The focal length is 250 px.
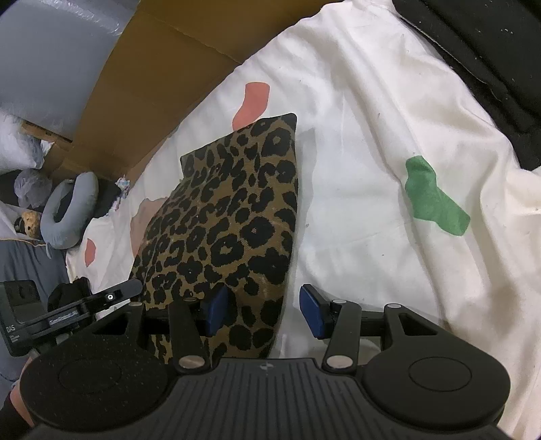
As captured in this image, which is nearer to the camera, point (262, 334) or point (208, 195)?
point (262, 334)

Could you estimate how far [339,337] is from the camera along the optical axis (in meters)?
0.070

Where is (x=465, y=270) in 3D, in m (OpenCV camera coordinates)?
(0.099, 0.020, 0.099)

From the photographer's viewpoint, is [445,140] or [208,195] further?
[208,195]

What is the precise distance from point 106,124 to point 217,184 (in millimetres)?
449

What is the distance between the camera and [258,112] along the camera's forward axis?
25.4 centimetres

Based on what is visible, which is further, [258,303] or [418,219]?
[258,303]

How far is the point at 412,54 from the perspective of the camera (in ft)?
0.458

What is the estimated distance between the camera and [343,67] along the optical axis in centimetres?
16.4

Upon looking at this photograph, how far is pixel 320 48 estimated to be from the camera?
19.6 centimetres

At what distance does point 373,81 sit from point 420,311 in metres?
0.149

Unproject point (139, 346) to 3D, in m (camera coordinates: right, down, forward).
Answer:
(-0.037, 0.032, 0.058)

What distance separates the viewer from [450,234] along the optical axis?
108 mm

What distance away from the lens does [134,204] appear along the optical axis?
1.428ft

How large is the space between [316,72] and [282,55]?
0.072 m

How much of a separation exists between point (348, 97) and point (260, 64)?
0.158 m

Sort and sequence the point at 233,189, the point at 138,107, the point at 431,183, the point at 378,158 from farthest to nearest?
the point at 138,107, the point at 233,189, the point at 378,158, the point at 431,183

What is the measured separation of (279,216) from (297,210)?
0.020 m

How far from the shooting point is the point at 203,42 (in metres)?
0.284

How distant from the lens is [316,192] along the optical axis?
0.179 metres

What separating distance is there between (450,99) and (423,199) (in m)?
0.081

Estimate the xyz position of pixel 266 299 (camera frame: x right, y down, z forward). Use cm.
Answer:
(-0.3, 4.5, 16.6)

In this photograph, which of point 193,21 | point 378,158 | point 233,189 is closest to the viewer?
point 378,158
